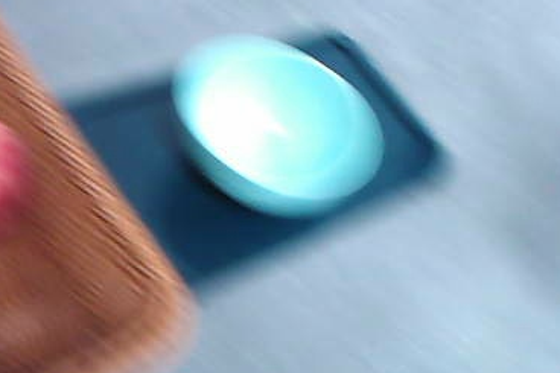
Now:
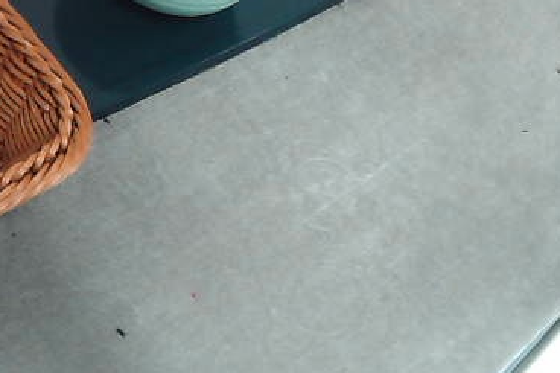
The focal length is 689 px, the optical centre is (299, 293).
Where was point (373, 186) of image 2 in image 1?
[446, 370]
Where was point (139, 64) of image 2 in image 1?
[231, 252]
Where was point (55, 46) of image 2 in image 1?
[159, 235]
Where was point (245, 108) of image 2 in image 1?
[325, 292]
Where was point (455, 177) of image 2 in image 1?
[527, 363]
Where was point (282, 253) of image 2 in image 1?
out of view
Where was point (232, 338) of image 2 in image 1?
out of view
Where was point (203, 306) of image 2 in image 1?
out of view
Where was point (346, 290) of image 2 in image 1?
out of view
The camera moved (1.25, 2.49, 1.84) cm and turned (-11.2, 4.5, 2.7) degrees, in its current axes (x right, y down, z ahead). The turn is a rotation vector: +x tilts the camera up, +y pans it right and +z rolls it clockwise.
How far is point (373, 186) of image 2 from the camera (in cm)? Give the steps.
In image 1: (446, 370)
Lens distortion: small
With the camera's turn undone = (446, 370) rotated by (11.2, -4.5, -2.7) degrees = (390, 229)
Parallax in y = 229 - 186 = 43 px
Pixels from centre = 229 - 293 = -64 px
Depth = (focal length × move down - pixels from centre × move ahead) / parallax = (689 × 2.49 - (-64) × 1.84) / 43 = (1715.61 - (-117.76)) / 43 = 1833.37 / 43 = 42.6 cm
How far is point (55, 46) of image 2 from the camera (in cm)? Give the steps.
In image 1: (159, 235)
Lens distortion: small
With the camera's turn undone = (159, 235) rotated by (11.2, -4.5, -2.7) degrees = (89, 101)
Parallax in y = 101 - 46 = 55 px
Pixels from centre = 101 - 293 = -192 px
Depth = (focal length × move down - pixels from centre × move ahead) / parallax = (689 × 2.49 - (-192) × 1.84) / 55 = (1715.61 - (-353.28)) / 55 = 2068.89 / 55 = 37.6 cm
